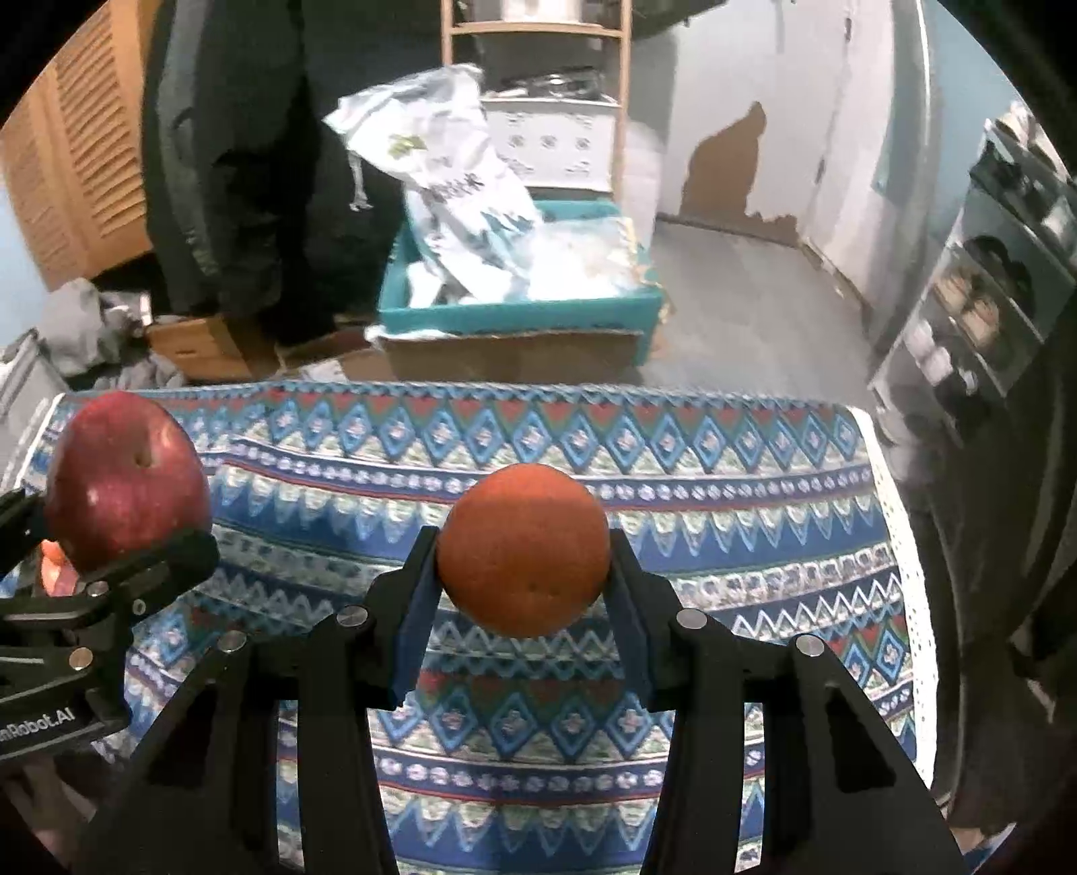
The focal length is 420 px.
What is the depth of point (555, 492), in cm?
9.9
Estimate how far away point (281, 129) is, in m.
0.37
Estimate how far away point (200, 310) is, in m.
0.70
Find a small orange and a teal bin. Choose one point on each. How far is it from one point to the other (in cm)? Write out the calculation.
Small orange: at (525, 542), depth ≈ 9.2 cm
Teal bin: at (637, 311), depth ≈ 48.1 cm
Offset in the image plane ≈ 22.7 cm
Depth offset = 48.1 - 9.2 = 38.9 cm
Total distance = sqrt(offset in the image plane^2 + depth offset^2) = sqrt(22.7^2 + 38.9^2) = 45.0 cm
